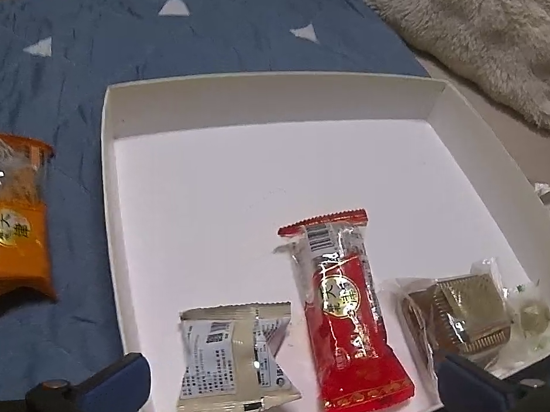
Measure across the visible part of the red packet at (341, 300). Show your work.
Physical size ≈ 12.7 cm
Opposite edges: (319, 216), (372, 411)
Apparent size = √((372 − 319)² + (411 − 216)²) = 202 px
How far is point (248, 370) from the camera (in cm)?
22.0
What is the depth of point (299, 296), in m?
0.282
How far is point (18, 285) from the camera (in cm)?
22.4
